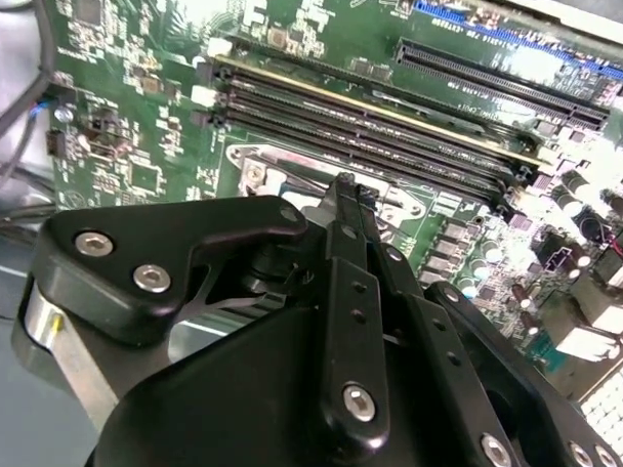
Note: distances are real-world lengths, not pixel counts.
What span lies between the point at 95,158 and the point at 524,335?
261mm

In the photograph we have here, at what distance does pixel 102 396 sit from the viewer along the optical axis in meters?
0.064

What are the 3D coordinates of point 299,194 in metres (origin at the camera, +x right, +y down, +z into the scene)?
(-0.006, -0.019, 0.200)

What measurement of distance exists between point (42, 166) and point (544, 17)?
0.841 feet

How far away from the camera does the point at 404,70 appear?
0.170 metres

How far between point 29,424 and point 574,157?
0.280 meters

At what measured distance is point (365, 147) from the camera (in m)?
0.191

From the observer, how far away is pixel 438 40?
0.162 meters

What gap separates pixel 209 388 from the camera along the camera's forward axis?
62mm

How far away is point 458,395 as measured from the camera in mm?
72

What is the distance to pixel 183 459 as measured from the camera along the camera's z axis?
51mm

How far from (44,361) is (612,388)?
0.780 feet

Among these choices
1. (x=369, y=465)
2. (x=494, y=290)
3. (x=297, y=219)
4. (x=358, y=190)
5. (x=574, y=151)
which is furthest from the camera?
(x=494, y=290)

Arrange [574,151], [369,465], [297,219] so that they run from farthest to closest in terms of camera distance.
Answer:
[574,151]
[297,219]
[369,465]

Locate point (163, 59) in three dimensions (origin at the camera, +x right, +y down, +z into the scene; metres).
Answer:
(-0.066, -0.078, 0.181)

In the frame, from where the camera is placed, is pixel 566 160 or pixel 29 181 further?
pixel 29 181

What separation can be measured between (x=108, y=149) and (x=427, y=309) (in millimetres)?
169

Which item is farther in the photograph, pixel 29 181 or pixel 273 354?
pixel 29 181

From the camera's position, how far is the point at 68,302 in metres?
0.069

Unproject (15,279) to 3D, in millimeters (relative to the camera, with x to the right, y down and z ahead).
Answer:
(-183, 28, 250)

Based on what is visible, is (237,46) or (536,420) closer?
(536,420)

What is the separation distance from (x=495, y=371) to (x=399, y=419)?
0.039 m

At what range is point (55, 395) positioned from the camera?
0.663 feet
